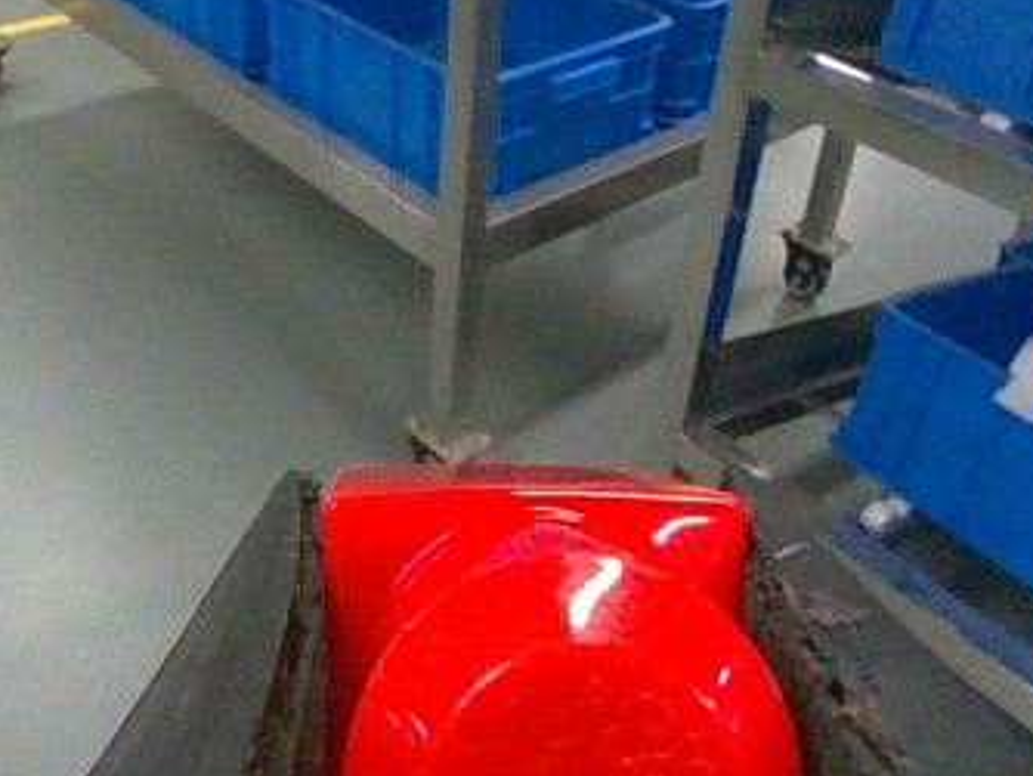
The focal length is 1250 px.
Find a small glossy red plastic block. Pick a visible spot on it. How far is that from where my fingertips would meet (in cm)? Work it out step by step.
Where the fingertips would meet: at (514, 524), depth ≈ 10.1 cm
Small glossy red plastic block: at (561, 724), depth ≈ 6.9 cm
Forward = object depth - fingertip depth = 6.9 - 10.1 = -3.2 cm
Right of the fingertips ≈ 0.0 cm
Down from the fingertips ≈ 0.4 cm
Distance = √(forward² + right² + down²) = √((-3.2)² + 0.0² + 0.4²) = 3.2 cm
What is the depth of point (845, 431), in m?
1.236
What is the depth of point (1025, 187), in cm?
89.4
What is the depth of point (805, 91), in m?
1.024
